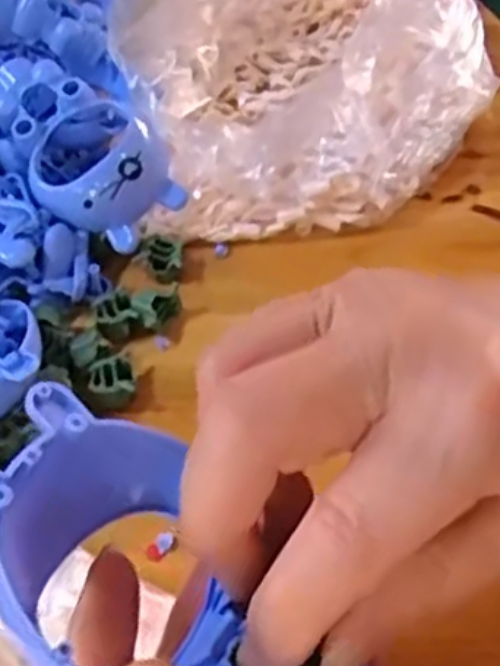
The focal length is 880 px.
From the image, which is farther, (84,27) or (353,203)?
(84,27)

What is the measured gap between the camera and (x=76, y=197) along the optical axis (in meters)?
0.374

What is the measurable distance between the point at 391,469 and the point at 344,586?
24mm

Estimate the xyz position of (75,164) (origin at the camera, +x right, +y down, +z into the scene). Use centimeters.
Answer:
(-8.3, -8.1, 41.8)

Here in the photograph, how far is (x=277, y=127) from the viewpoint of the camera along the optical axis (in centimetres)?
41.0

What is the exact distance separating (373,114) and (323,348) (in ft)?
0.733

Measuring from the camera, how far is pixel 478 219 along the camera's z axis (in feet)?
1.246

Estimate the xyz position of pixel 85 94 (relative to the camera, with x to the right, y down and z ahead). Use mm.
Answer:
(-73, -105, 383)

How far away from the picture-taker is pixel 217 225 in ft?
1.277

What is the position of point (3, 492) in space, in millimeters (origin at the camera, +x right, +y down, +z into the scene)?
(-49, 32, 181)

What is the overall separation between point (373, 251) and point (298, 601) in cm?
21.9

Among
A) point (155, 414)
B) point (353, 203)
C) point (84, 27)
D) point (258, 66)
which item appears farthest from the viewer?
point (258, 66)

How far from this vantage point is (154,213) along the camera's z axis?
0.391 metres

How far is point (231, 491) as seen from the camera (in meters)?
0.180

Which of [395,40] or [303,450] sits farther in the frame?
[395,40]

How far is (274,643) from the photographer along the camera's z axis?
0.596 ft

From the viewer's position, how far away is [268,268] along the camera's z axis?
1.241 feet

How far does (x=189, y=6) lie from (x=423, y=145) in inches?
6.53

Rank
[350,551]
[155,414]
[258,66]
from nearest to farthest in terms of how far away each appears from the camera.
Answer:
[350,551] < [155,414] < [258,66]

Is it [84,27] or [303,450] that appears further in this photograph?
[84,27]

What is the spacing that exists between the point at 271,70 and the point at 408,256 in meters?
0.159

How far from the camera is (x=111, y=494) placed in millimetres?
209

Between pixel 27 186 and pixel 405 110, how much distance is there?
0.172m
